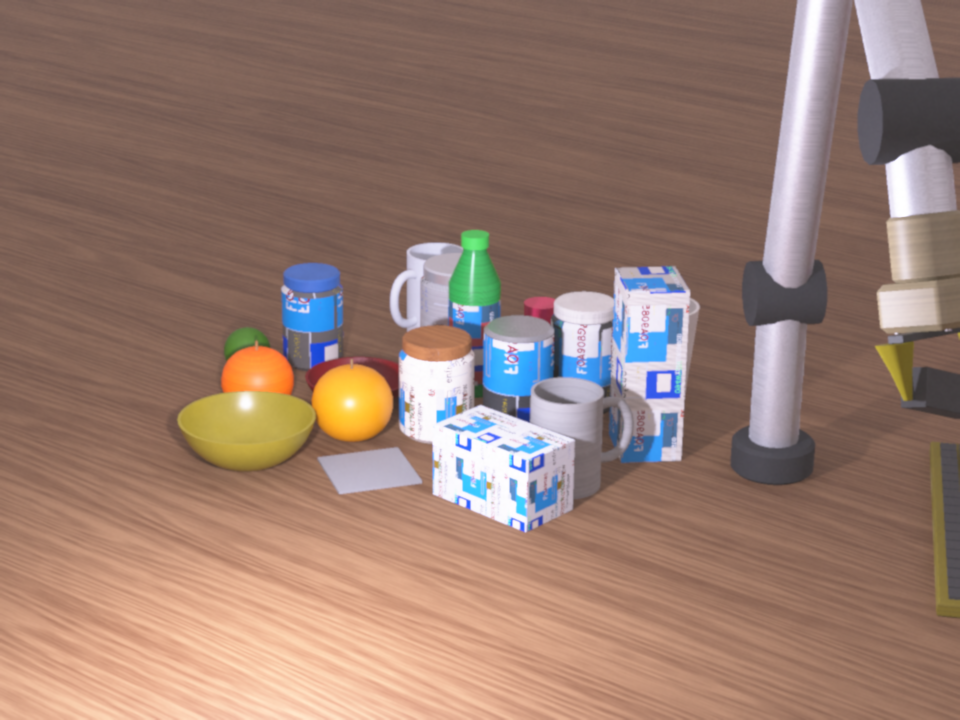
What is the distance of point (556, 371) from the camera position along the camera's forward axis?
217.5cm

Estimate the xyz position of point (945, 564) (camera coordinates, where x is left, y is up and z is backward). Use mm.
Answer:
(-424, -186, -1844)

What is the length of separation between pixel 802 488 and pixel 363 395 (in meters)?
0.454

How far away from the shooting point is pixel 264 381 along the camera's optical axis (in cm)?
213.9

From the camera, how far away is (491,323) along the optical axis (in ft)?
7.006

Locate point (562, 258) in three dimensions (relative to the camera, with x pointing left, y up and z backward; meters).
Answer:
(-0.109, 0.134, -2.677)

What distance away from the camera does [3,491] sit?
6.547 ft

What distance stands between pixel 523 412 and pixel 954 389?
674 millimetres

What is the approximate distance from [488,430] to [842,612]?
15.32 inches

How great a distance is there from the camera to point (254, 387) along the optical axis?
7.015 feet

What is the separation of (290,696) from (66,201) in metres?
1.406

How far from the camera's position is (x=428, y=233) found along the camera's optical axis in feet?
9.082

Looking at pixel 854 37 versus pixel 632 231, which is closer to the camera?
pixel 632 231

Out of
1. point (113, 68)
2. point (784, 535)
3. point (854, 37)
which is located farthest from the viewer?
point (854, 37)

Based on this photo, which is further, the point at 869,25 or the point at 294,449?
the point at 294,449

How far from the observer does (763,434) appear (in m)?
2.029

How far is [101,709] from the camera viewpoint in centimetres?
162.3

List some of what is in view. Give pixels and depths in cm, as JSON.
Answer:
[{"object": "box", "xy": [649, 361], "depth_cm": 203.6}, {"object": "can", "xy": [515, 362], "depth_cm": 210.4}]
